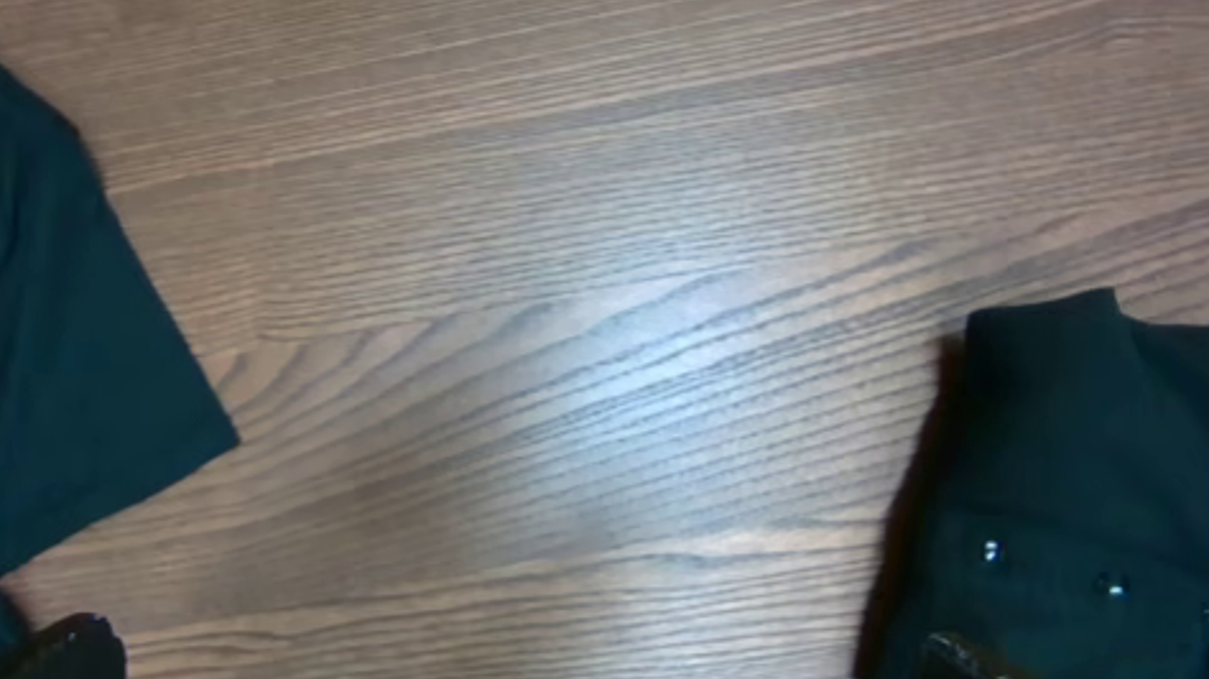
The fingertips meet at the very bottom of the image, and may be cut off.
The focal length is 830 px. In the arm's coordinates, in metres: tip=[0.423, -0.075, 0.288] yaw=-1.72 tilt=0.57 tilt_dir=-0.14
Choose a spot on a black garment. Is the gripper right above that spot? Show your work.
Black garment: pixel (1121, 557)
Going straight down, the gripper lands at: (521, 515)
Error right in the picture ≈ 0.236 m
Error up in the picture ≈ -0.012 m
Picture right, in the arm's axes = (cos(yaw), sin(yaw)) = (cos(-1.72), sin(-1.72)) = (-0.149, -0.989)
Picture up, in the arm's axes = (-sin(yaw), cos(yaw)) = (0.989, -0.149)
Move = error right × picture right + error up × picture up = 0.236 × (-0.149, -0.989) + (-0.012) × (0.989, -0.149) = (-0.047, -0.232) m
Target = tip + move = (0.423, -0.075) + (-0.047, -0.232) = (0.376, -0.307) m
Distance to move = √((-0.047)² + (-0.232)²) = 0.237 m
Lined up (within 0.02 m)? 0.237 ≥ 0.02, so no
